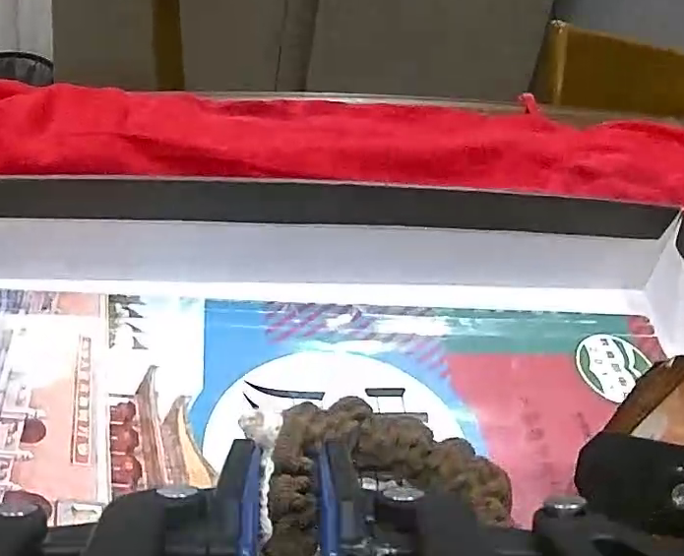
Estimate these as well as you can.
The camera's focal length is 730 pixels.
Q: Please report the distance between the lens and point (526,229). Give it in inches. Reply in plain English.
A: The depth is 10.0 in.
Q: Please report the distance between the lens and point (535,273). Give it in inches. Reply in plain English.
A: The depth is 10.1 in.
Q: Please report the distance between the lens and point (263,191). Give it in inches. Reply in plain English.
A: The depth is 9.0 in.
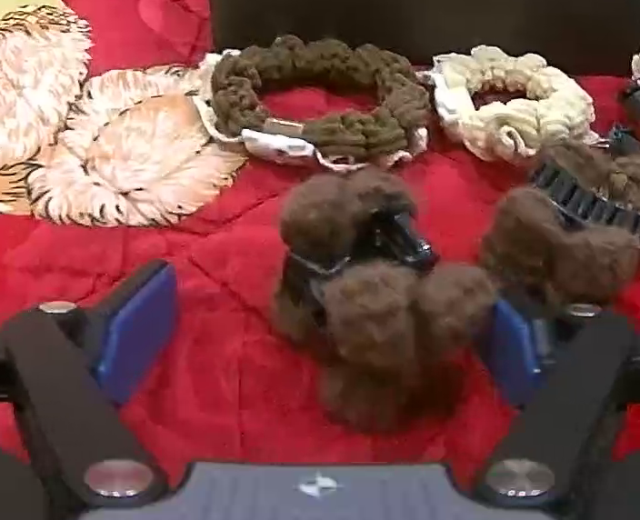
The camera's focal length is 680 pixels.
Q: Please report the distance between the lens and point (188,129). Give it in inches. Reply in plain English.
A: The depth is 8.6 in.
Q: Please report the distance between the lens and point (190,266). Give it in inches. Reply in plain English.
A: The depth is 7.2 in.
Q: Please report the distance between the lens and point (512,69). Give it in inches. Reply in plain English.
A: The depth is 9.5 in.
